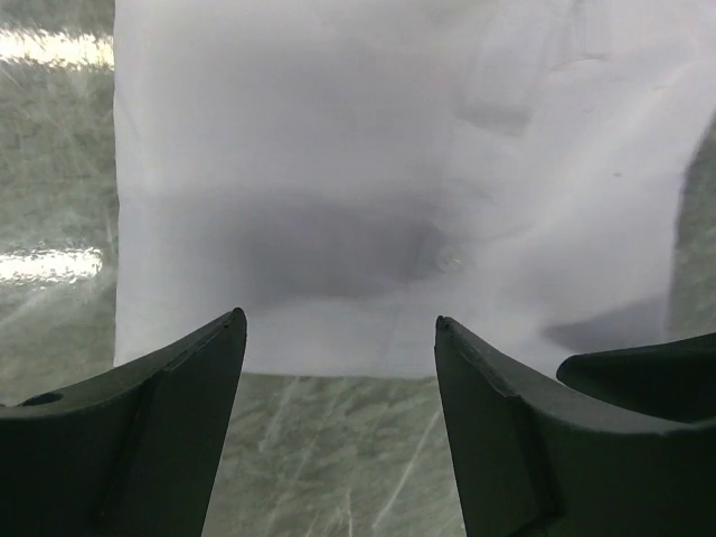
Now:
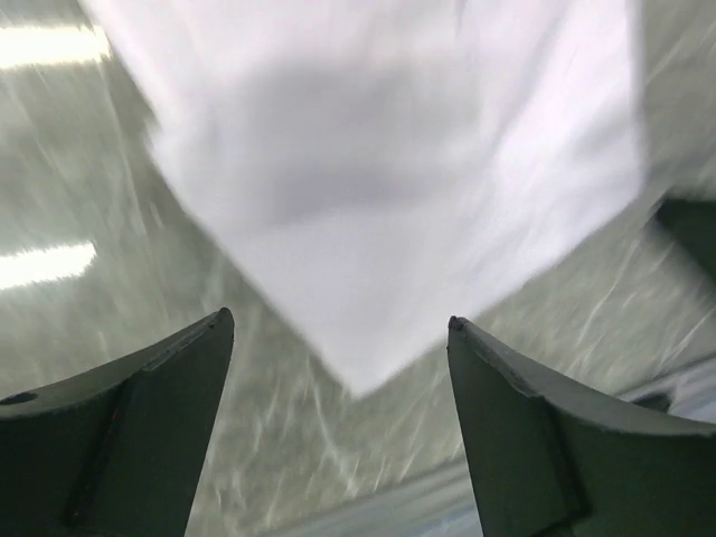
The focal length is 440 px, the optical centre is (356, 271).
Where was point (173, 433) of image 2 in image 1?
on the gripper
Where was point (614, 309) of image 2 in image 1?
hidden
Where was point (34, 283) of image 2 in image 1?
hidden
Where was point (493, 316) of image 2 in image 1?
hidden
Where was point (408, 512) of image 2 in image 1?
out of view
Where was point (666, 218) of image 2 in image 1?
moved
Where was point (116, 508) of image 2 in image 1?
on the gripper
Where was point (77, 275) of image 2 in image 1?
hidden
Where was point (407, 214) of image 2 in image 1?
hidden
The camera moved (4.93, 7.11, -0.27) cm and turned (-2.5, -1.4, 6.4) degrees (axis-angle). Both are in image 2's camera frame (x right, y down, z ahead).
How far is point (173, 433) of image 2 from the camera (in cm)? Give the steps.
In image 1: it moves with the camera, so can't triangulate
Estimated depth ≈ 10.3 cm
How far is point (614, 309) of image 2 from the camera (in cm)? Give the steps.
In image 1: hidden, so can't triangulate
Estimated depth ≈ 39.8 cm
